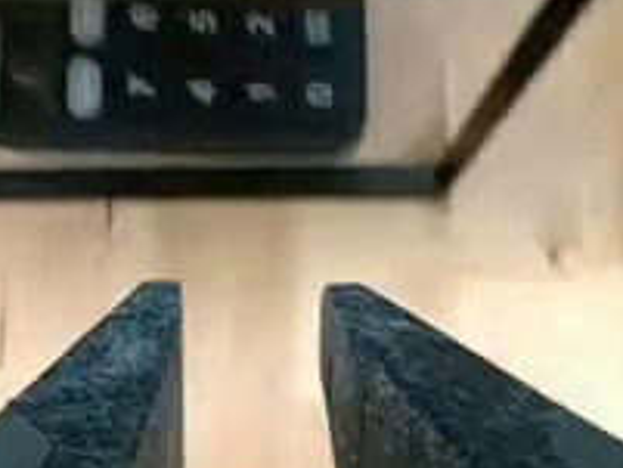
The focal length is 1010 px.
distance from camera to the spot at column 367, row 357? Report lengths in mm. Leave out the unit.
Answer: 90
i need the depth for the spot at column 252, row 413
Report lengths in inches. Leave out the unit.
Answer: 11.2
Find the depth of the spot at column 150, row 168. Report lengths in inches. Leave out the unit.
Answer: 11.7
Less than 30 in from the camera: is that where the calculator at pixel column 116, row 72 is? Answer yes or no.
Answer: Yes.
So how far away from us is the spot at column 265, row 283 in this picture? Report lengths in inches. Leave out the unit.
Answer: 11.6
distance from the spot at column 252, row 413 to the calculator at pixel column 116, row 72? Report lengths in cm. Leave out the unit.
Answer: 10.3
